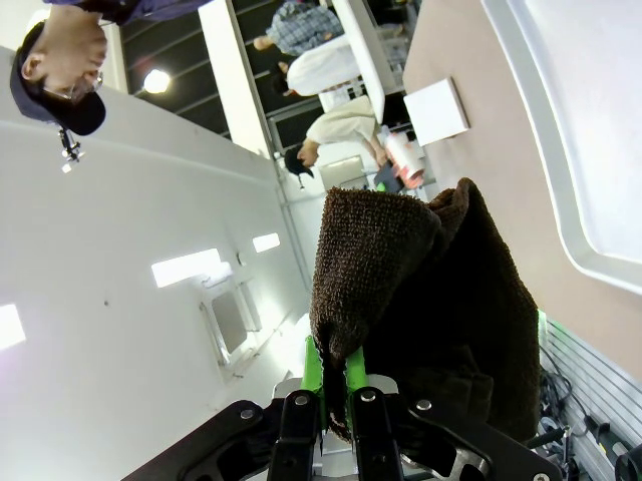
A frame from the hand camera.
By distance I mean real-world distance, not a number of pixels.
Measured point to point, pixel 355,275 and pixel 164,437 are 236 centimetres apart.
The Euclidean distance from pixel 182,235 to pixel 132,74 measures 581 centimetres.
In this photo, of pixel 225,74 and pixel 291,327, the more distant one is pixel 225,74.
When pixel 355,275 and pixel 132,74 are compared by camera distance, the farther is pixel 132,74.
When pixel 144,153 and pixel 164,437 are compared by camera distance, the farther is pixel 144,153.
